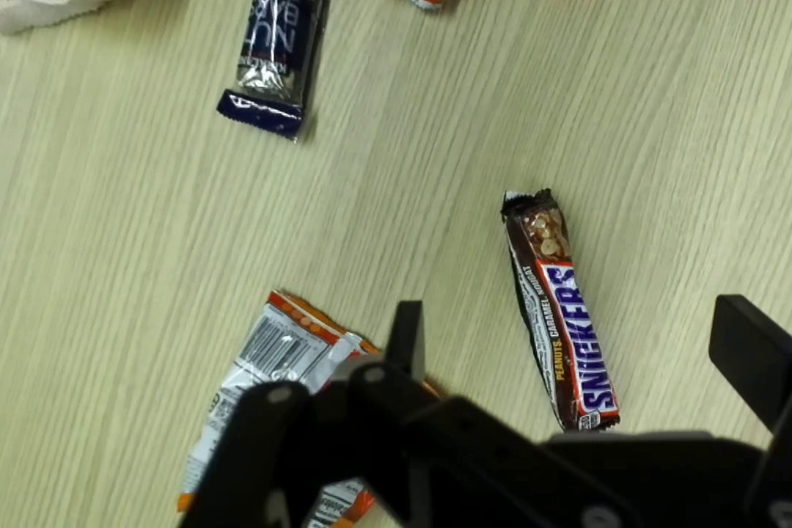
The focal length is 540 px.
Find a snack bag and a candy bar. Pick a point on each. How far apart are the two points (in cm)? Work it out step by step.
Snack bag: pixel (287, 353), depth: about 27.6 cm
Candy bar: pixel (568, 323), depth: about 26.3 cm
Offset in the image plane: about 14.3 cm
Depth offset = 27.6 - 26.3 = 1.3 cm
Straight-line distance = sqrt(offset in the image plane^2 + depth offset^2) = sqrt(14.3^2 + 1.3^2) = 14.4 cm
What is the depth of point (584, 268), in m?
0.29
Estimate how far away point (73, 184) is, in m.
0.32
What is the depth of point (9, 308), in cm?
32.2
